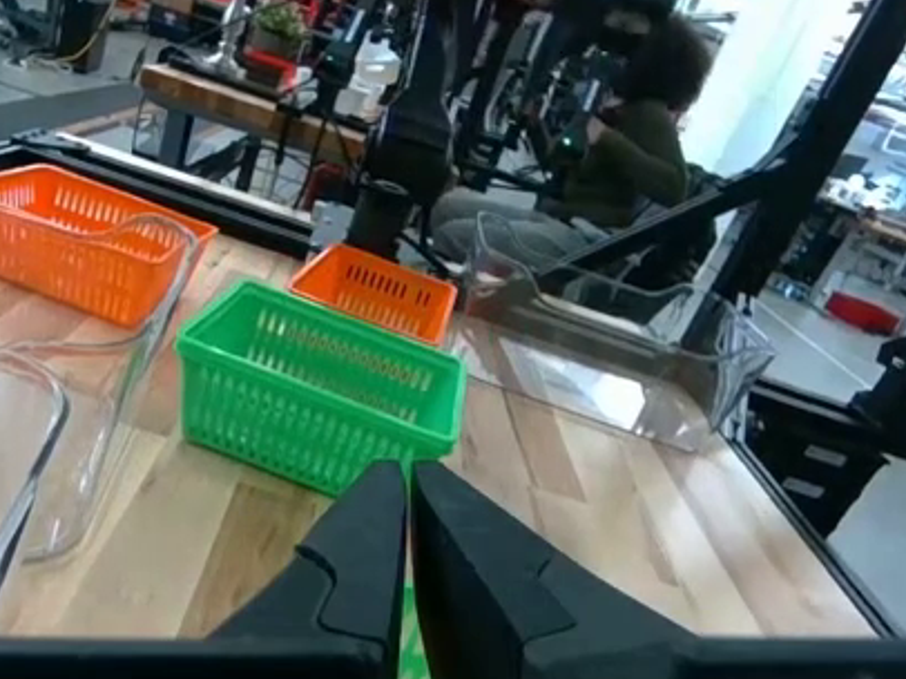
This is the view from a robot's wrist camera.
Quick one: is the green basket at (317, 396) leftward of the tool tip?
yes
